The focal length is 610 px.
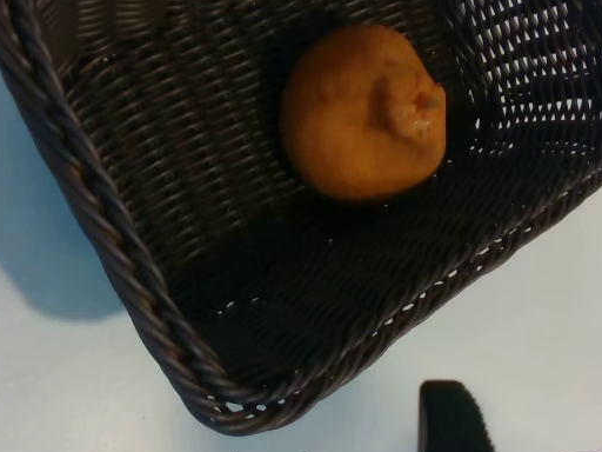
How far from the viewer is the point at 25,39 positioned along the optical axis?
0.18m

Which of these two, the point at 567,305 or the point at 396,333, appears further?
the point at 567,305

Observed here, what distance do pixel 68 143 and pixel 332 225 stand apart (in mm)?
138

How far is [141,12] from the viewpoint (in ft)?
0.78

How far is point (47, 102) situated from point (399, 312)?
0.461ft

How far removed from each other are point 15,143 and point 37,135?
5.6 centimetres

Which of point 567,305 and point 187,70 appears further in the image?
point 567,305

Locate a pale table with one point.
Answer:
(15, 421)

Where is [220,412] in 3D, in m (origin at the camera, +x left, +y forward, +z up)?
(0.026, 0.198, -0.060)

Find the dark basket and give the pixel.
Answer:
(86, 204)

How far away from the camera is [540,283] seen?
392 mm

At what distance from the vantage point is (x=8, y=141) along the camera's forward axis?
227mm

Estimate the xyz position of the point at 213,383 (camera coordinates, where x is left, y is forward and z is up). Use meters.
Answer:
(0.028, 0.197, -0.051)

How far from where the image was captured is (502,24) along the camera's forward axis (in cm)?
30.2

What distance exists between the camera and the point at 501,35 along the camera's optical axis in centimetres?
30.4

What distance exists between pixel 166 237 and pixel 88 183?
0.07 meters

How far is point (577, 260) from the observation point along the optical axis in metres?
0.41

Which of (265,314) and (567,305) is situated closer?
(265,314)

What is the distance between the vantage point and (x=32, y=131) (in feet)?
0.59
